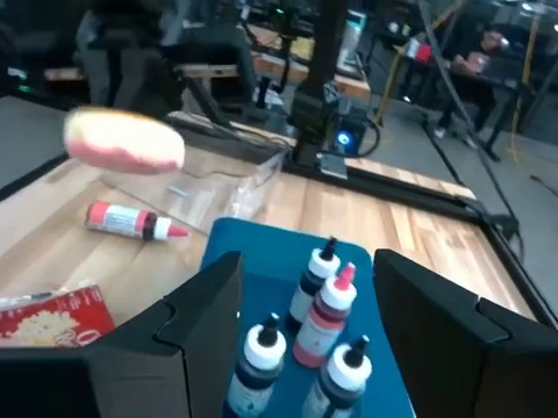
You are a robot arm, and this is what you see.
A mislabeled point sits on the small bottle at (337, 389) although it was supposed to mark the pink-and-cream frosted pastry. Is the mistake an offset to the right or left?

Right

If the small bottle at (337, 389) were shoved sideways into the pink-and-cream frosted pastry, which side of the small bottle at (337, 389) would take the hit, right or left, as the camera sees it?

Left

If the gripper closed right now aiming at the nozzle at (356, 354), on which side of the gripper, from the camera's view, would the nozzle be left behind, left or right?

Right

